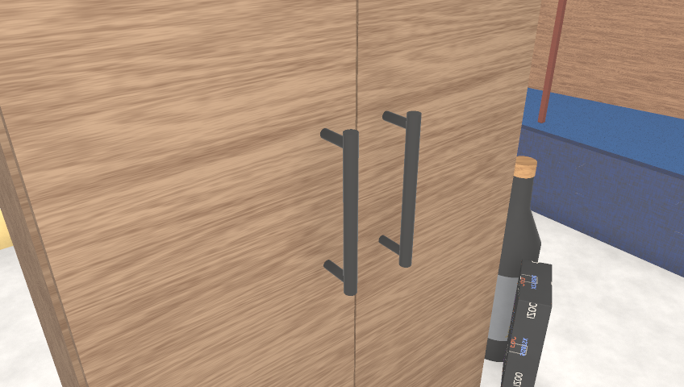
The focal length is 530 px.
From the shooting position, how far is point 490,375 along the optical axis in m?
0.75

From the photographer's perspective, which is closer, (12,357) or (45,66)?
(45,66)

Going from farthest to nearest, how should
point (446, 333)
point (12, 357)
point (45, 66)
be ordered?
point (12, 357), point (446, 333), point (45, 66)

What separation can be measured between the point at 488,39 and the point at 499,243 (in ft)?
0.80

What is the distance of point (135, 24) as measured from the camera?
27.8 centimetres

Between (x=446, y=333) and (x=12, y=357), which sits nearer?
(x=446, y=333)

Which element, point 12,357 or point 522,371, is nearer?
point 522,371

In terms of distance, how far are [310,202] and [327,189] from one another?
0.055ft

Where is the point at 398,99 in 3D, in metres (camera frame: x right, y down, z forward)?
(0.045, -0.074, 0.420)

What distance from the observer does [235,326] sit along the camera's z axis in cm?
39.9

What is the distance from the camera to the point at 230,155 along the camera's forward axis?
342 millimetres

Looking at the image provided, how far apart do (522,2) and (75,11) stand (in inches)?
14.51

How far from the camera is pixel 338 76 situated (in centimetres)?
37.4

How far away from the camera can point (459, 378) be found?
67.0 centimetres

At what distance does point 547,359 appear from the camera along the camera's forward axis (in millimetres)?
775

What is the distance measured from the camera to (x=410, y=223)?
0.43 meters

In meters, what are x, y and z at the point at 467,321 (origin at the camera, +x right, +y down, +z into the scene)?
(0.147, 0.150, 0.628)

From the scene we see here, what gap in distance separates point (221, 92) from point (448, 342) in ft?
1.39

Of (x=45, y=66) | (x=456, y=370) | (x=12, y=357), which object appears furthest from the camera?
(x=12, y=357)

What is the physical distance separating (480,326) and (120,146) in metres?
0.50

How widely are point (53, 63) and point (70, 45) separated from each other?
0.039 feet

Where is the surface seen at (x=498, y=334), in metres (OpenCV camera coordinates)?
(0.219, 0.198, 0.750)

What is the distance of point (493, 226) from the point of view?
0.58 m
